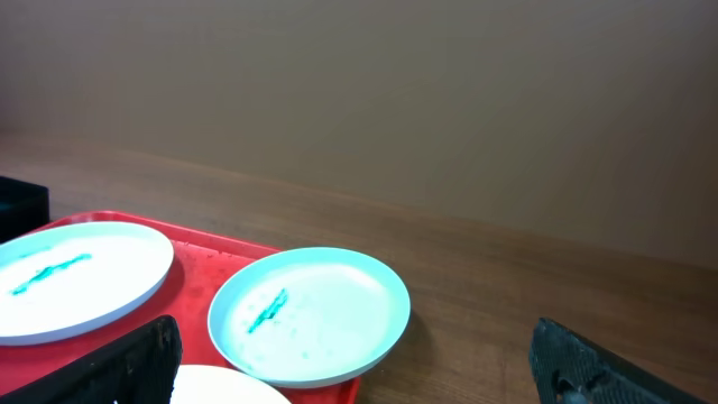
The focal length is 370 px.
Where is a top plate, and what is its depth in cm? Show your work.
Pixel: (307, 320)
Edge pixels: (211, 337), (408, 298)
Apparent size = sqrt((408 - 211)^2 + (337 - 298)^2) = 201 px
Physical size: about 17.7 cm
Distance = focal length * physical size / apparent size = 370 * 17.7 / 201 = 32.6 cm
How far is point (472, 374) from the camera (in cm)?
32.1
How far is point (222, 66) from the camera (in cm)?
62.2
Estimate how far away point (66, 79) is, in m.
0.717
